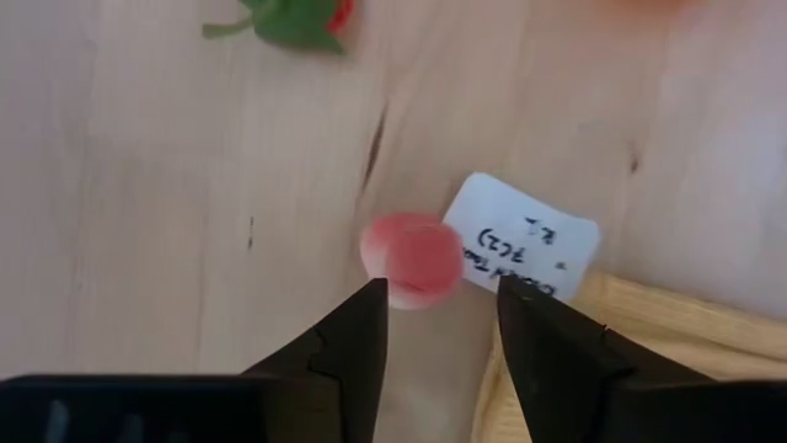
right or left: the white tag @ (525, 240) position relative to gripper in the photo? Right
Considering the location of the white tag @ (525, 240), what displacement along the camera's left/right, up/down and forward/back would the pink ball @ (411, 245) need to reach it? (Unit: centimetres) Right by 3.3 centimetres; up by 0.1 centimetres; forward by 1.4 centimetres
